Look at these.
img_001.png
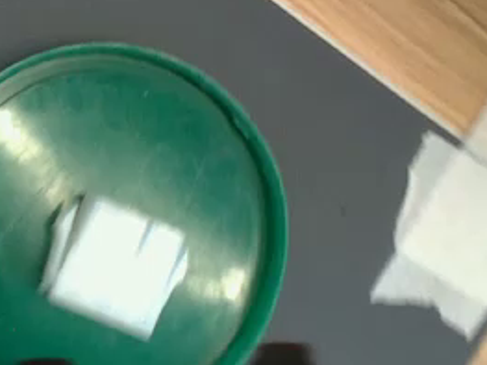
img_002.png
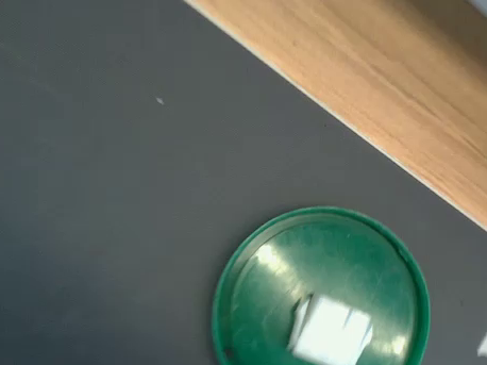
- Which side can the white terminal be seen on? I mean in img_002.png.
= right
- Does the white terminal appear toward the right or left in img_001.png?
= left
